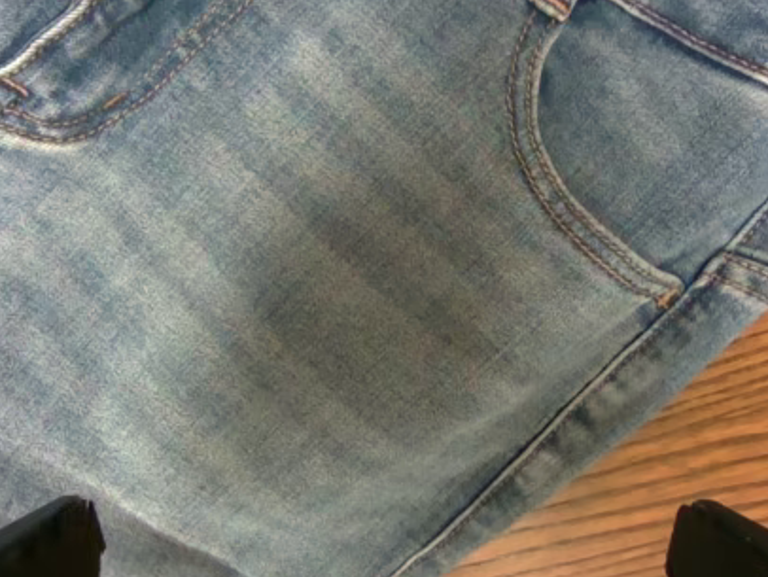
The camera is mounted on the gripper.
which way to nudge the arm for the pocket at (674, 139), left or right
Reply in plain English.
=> To grasp the pocket at (674, 139), the jaws have to slide right.
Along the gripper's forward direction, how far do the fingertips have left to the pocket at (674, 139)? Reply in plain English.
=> Only counting the approach direction, the pocket at (674, 139) is forward of the fingertip plane by 4.9 inches.
